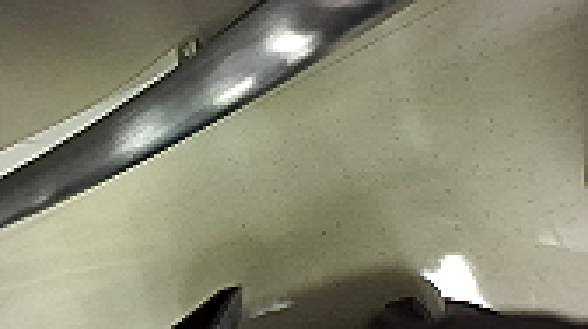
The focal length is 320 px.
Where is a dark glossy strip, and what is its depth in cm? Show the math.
Position in the image: (201, 96)
Edges: (174, 74), (206, 124)
Apparent size = sqrt((206 - 174)^2 + (124 - 74)^2) = 59 px
Actual size ≈ 5.7 cm
Distance from the camera = focal length * actual size / apparent size = 320 * 5.7 / 59 = 30.9 cm
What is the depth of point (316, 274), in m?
0.727
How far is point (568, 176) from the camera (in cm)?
55.7
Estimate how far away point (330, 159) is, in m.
0.736
